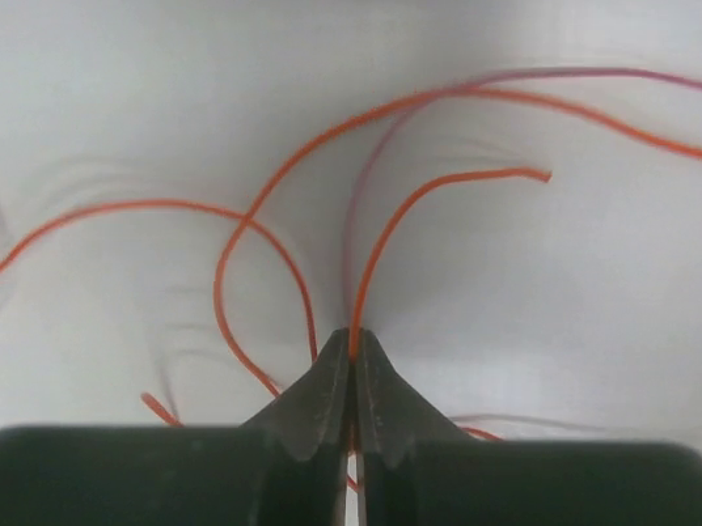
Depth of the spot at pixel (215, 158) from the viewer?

roughly 14.3 cm

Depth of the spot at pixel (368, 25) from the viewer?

roughly 12.4 cm

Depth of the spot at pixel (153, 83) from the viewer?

roughly 13.6 cm

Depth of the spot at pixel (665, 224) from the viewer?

roughly 13.4 cm

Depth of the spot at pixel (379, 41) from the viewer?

roughly 12.5 cm

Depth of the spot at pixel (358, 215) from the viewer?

roughly 14.4 cm

